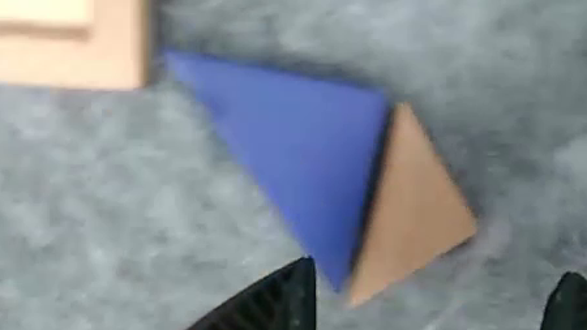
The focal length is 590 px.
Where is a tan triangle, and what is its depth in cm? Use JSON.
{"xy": [414, 206], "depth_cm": 13.0}
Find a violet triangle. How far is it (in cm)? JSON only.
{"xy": [296, 138], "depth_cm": 12.7}
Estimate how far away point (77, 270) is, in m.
0.142
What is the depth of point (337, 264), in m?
0.133
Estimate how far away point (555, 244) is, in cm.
14.3
